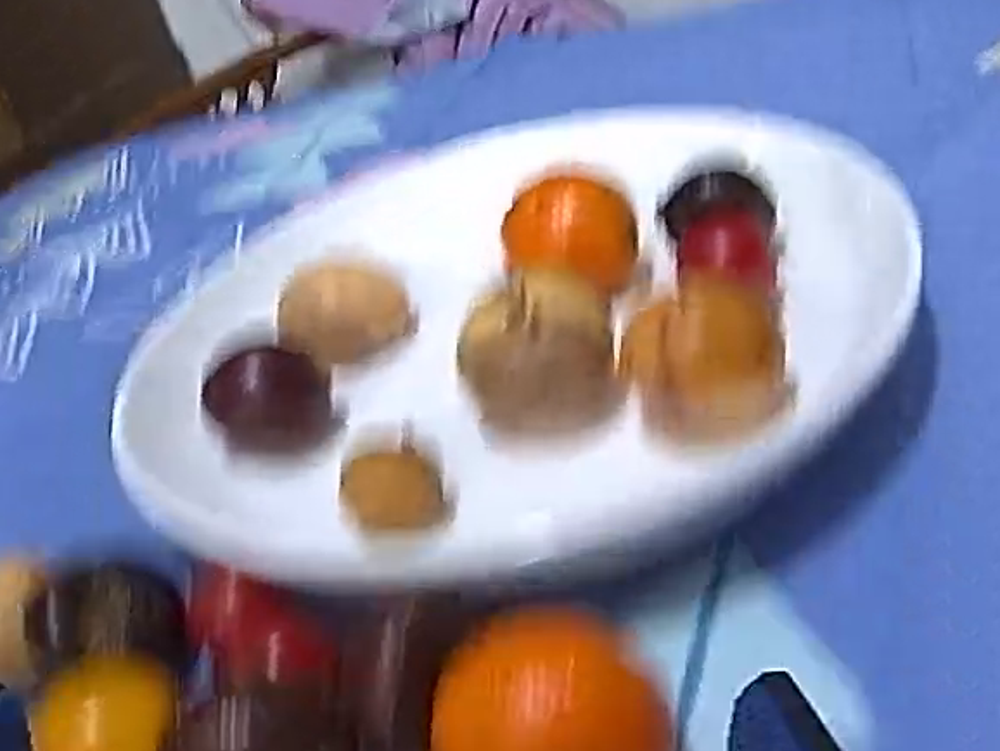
### 0.078 metres of clearance, enough for the dark purple fruit at (267,395)? Reply YES or NO.
YES

### I want to know how far the white plate at (507,488) is from the camera.
Close to 0.292 metres.

### Could you check which is nearer to the camera, the dark wrinkled fruit at (248,746) or the dark purple fruit at (267,395)?
The dark wrinkled fruit is the nearer one.

